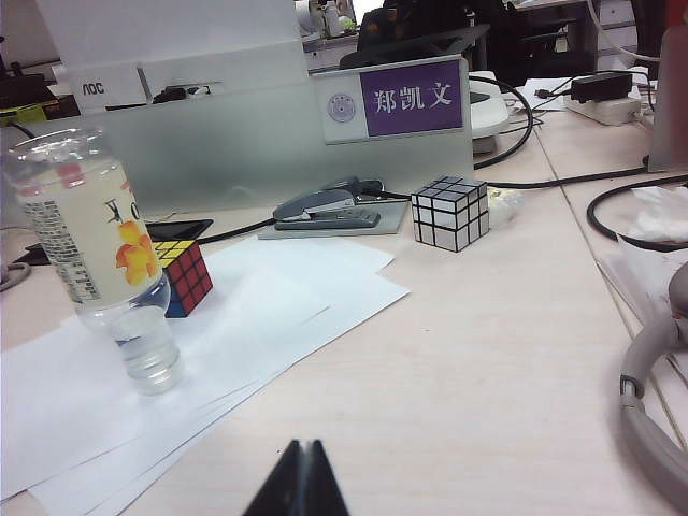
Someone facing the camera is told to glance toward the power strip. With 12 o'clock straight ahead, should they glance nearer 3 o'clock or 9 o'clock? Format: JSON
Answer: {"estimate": "9 o'clock"}
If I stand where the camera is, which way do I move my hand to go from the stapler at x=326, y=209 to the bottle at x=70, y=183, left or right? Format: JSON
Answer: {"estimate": "left"}
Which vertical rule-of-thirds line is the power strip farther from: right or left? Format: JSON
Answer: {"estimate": "left"}
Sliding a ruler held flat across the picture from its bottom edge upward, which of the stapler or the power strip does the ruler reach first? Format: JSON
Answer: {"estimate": "the stapler"}
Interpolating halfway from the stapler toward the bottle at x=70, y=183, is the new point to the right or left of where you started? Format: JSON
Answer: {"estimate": "left"}
